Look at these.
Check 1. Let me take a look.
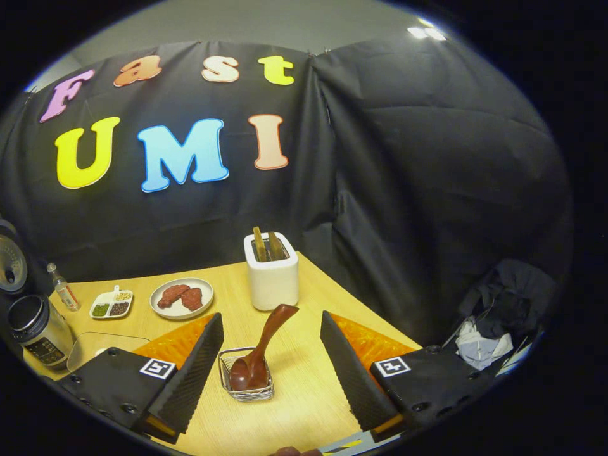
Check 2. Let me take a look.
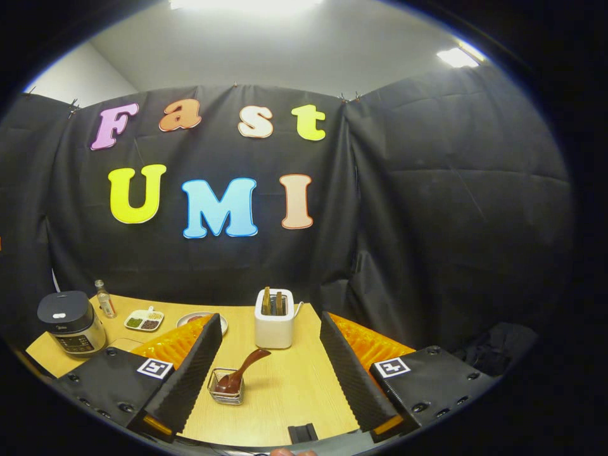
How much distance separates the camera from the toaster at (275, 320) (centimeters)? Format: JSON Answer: {"estimate_cm": 55.9}
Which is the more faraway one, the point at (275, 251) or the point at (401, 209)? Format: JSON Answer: {"estimate": "point at (275, 251)"}
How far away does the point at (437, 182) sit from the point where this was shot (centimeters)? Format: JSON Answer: {"estimate_cm": 65.7}
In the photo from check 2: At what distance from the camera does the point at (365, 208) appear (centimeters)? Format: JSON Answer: {"estimate_cm": 108.6}
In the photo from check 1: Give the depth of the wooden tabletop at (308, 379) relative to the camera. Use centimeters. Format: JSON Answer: {"estimate_cm": 28.6}
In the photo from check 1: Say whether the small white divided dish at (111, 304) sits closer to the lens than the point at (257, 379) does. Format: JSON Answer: {"estimate": false}
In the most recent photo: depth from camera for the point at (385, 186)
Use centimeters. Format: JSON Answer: {"estimate_cm": 93.2}
